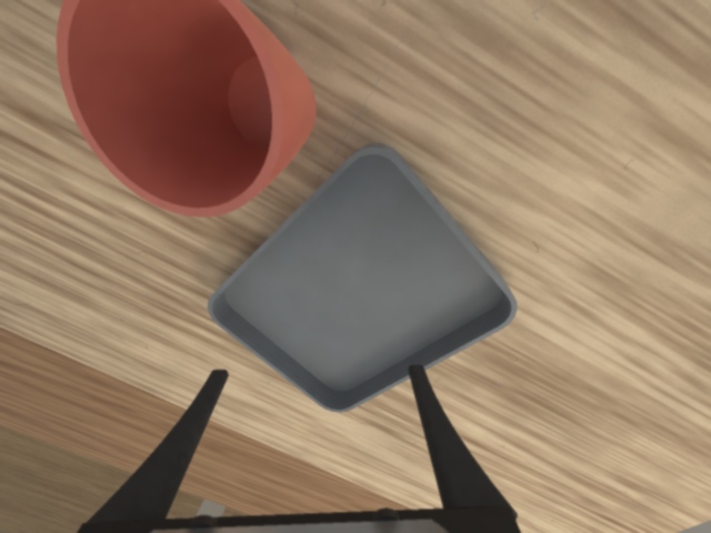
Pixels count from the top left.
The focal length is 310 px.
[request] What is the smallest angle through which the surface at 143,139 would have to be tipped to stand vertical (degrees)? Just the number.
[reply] 6
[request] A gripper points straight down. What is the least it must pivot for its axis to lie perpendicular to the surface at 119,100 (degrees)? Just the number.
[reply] 84
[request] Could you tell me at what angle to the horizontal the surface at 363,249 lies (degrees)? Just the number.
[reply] 0
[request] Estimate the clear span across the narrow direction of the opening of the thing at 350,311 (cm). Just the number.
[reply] 10.7
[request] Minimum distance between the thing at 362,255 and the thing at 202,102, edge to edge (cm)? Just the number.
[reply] 1.6
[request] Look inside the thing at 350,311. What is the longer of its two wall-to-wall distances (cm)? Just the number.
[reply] 13.2
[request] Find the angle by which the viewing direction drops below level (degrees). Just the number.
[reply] 62
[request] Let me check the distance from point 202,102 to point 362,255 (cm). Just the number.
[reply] 9.7
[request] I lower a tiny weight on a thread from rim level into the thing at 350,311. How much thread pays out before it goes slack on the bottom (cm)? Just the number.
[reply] 1.5
